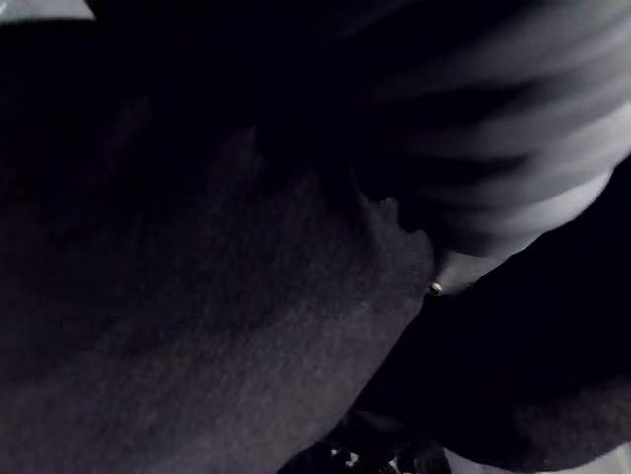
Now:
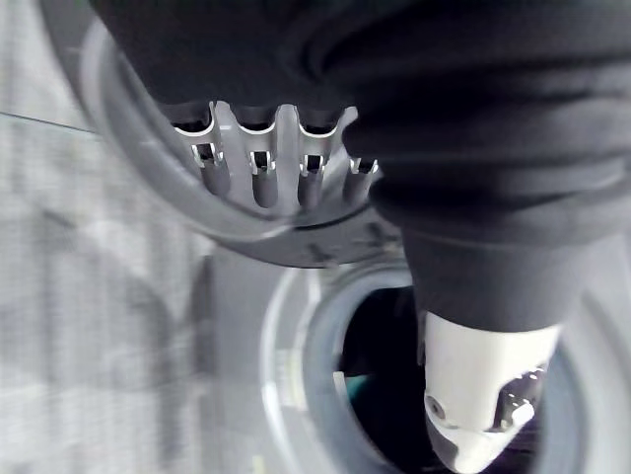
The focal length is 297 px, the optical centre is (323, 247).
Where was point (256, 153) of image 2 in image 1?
moved
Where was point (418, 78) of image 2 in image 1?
on the gripper
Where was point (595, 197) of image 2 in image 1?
moved
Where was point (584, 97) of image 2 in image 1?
moved
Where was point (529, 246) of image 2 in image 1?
moved
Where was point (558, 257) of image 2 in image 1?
moved
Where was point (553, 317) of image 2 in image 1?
moved
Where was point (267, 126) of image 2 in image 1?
moved
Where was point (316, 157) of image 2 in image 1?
moved
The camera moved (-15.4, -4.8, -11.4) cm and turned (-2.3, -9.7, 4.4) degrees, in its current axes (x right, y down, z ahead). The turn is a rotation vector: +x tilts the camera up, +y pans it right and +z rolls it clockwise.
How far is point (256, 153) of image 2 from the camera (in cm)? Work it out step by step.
Match in image 1: it moved, so can't triangulate
Estimated depth ≈ 14.2 cm
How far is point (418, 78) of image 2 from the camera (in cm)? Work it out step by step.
Match in image 1: it moves with the camera, so can't triangulate
Estimated depth ≈ 5.5 cm
